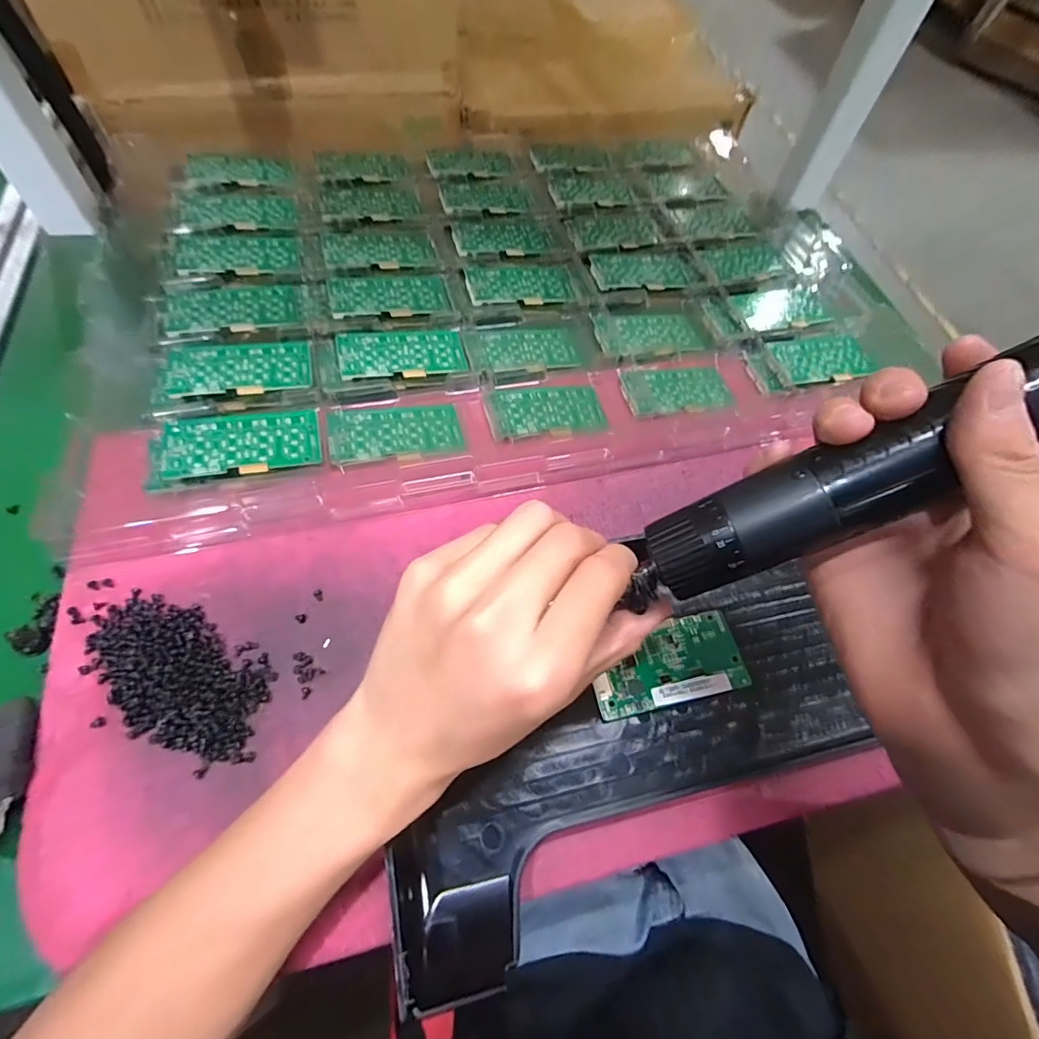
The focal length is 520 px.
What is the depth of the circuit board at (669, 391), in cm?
42.5
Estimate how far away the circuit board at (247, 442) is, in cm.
34.5
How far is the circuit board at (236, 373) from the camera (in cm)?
38.1
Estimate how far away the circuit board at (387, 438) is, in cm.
37.7
